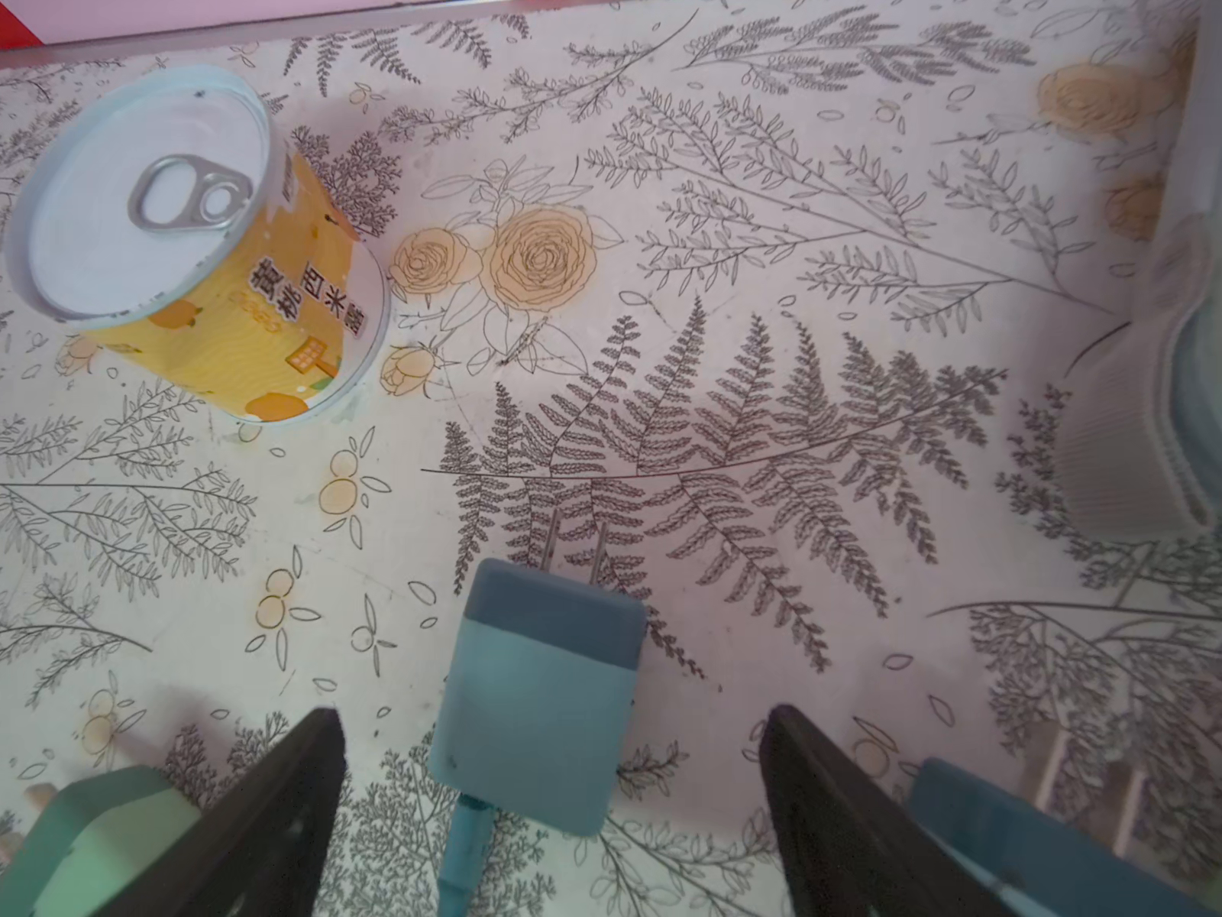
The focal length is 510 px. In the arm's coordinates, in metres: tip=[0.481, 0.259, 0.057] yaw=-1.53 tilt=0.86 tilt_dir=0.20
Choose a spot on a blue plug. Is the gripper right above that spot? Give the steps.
Blue plug: pixel (540, 698)
Where the gripper would land: (560, 730)
Gap right in the image ≈ -0.005 m
Gap up in the image ≈ 0.006 m
Image right, in the arm's axes = (cos(yaw), sin(yaw)) = (cos(-1.53), sin(-1.53)) = (0.041, -0.999)
Image up, in the arm's axes = (-sin(yaw), cos(yaw)) = (0.999, 0.041)
Move = gap right × image right + gap up × image up = -0.005 × (0.041, -0.999) + 0.006 × (0.999, 0.041) = (0.006, 0.005) m
Target = tip + move = (0.481, 0.259) + (0.006, 0.005) = (0.487, 0.264) m
Length of the move = √(0.006² + 0.005²) = 0.008 m
Lined up (within 0.02 m)? 0.008 < 0.02, so yes
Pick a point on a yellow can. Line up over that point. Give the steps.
Yellow can: pixel (186, 254)
Where the gripper would land: (560, 730)
Gap right in the image ≈ -0.081 m
Gap up in the image ≈ 0.097 m
Image right, in the arm's axes = (cos(yaw), sin(yaw)) = (cos(-1.53), sin(-1.53)) = (0.041, -0.999)
Image up, in the arm's axes = (-sin(yaw), cos(yaw)) = (0.999, 0.041)
Move = gap right × image right + gap up × image up = -0.081 × (0.041, -0.999) + 0.097 × (0.999, 0.041) = (0.094, 0.085) m
Target = tip + move = (0.481, 0.259) + (0.094, 0.085) = (0.575, 0.344) m
Length of the move = √(0.094² + 0.085²) = 0.127 m
Lined up before moving (within 0.02 m)? 0.127 ≥ 0.02, so no
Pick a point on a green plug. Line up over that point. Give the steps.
Green plug: pixel (99, 833)
Where the gripper would land: (560, 730)
Gap right in the image ≈ -0.111 m
Gap up in the image ≈ -0.020 m
Image right, in the arm's axes = (cos(yaw), sin(yaw)) = (cos(-1.53), sin(-1.53)) = (0.041, -0.999)
Image up, in the arm's axes = (-sin(yaw), cos(yaw)) = (0.999, 0.041)
Move = gap right × image right + gap up × image up = -0.111 × (0.041, -0.999) + (-0.020) × (0.999, 0.041) = (-0.025, 0.110) m
Target = tip + move = (0.481, 0.259) + (-0.025, 0.110) = (0.456, 0.369) m
Length of the move = √((-0.025)² + 0.110²) = 0.113 m
Lined up before moving (within 0.02 m)? 0.113 ≥ 0.02, so no
